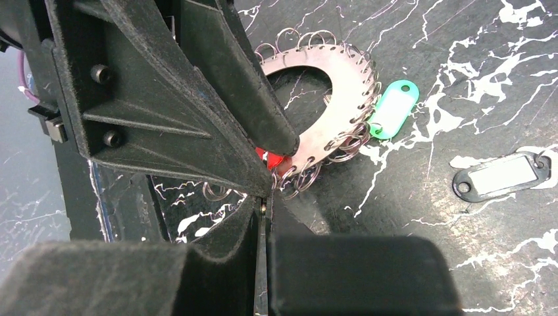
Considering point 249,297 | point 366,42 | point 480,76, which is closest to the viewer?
point 249,297

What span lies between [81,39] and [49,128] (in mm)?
44

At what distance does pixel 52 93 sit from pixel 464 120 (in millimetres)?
224

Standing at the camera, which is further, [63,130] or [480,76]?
[480,76]

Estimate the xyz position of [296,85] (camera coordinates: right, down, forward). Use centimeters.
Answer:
(1.4, -6.4, 24.0)

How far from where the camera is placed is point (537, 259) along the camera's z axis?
0.519ft

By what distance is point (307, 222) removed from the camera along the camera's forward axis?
0.701 feet

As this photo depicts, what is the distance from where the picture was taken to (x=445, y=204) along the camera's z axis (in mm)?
181

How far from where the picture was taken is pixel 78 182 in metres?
0.327

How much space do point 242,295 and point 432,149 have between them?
0.172 meters

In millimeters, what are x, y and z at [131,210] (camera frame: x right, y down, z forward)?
(-151, 50, 290)

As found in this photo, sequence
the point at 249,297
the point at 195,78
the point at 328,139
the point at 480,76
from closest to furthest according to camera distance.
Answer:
the point at 249,297, the point at 195,78, the point at 328,139, the point at 480,76

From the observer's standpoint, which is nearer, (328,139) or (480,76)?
(328,139)

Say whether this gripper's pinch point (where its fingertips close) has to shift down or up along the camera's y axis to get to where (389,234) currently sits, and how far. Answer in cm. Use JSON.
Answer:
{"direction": "down", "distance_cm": 3.1}

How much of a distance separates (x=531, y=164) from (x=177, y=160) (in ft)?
0.643

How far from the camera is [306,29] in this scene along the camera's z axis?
9.74 inches

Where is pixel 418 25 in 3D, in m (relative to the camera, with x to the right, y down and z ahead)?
(0.103, -0.101, 0.210)

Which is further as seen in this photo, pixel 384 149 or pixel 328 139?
pixel 384 149

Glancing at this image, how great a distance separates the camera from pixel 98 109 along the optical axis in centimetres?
10.9

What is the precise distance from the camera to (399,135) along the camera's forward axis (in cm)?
20.0

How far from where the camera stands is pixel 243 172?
12.0cm

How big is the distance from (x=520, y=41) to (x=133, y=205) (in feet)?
1.135

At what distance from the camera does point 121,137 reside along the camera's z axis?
0.411 ft

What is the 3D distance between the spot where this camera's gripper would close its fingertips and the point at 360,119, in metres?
0.070

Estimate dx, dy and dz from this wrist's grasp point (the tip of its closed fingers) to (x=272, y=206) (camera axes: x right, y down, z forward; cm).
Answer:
(0.5, 0.1, -3.5)

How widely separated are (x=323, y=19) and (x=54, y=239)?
1.228 feet

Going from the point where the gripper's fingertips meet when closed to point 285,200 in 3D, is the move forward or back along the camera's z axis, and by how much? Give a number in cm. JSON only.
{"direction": "forward", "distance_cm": 7.3}
